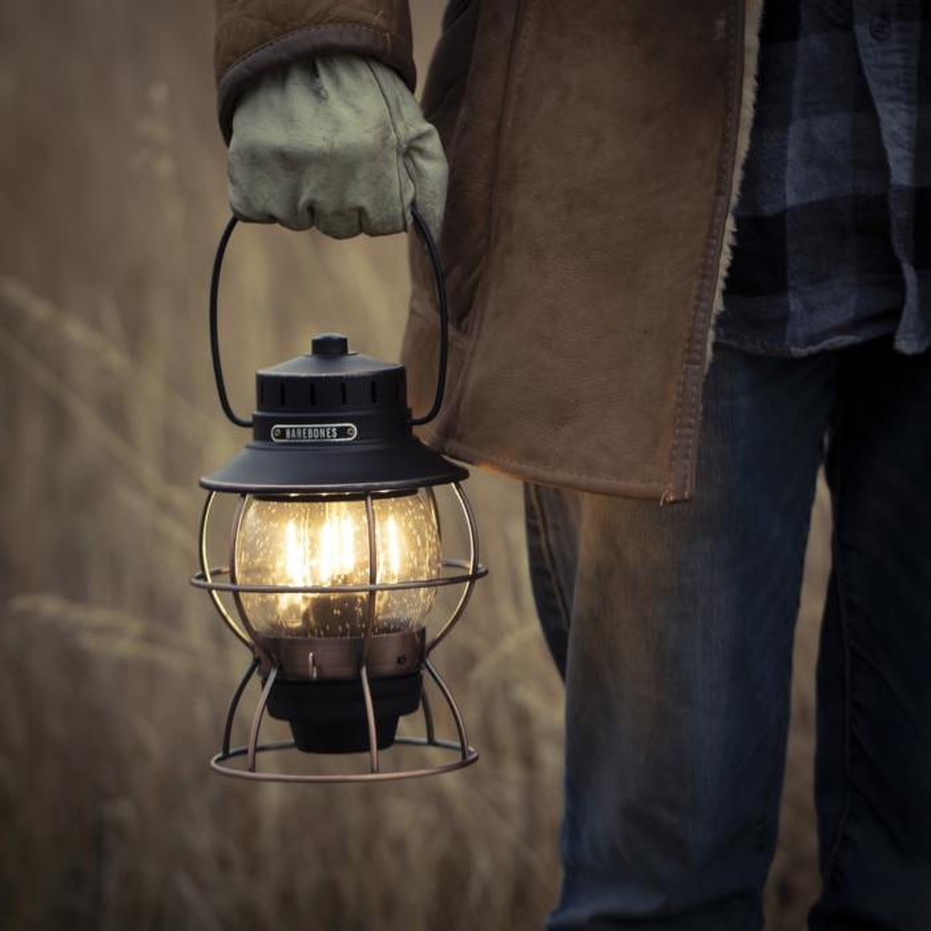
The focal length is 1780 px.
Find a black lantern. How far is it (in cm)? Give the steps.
Pixel: (335, 553)
Edge pixels: (343, 777), (415, 210)
Apparent size = √((415 - 343)² + (777 - 210)²) = 572 px
True size ≈ 31.5 cm
Distance = focal length × true size / apparent size = 1780 × 31.5 / 572 = 98.0 cm
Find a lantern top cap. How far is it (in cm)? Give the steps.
Pixel: (330, 361)
Edge pixels: (258, 373), (395, 362)
Apparent size = √((395 - 258)² + (373 - 362)²) = 137 px
True size ≈ 7.6 cm
Distance = focal length × true size / apparent size = 1780 × 7.6 / 137 = 98.7 cm
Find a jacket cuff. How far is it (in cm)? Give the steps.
Pixel: (305, 51)
Edge pixels: (220, 83), (398, 37)
Apparent size = √((398 - 220)² + (83 - 37)²) = 184 px
True size ≈ 9.7 cm
Distance = focal length × true size / apparent size = 1780 × 9.7 / 184 = 93.8 cm
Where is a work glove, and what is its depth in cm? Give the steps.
Pixel: (335, 150)
Edge pixels: (234, 132), (444, 169)
Apparent size = √((444 - 234)² + (169 - 132)²) = 213 px
True size ≈ 11.3 cm
Distance = focal length × true size / apparent size = 1780 × 11.3 / 213 = 94.4 cm
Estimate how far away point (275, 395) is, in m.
0.98
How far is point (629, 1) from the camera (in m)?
0.98
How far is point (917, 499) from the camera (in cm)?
106.2
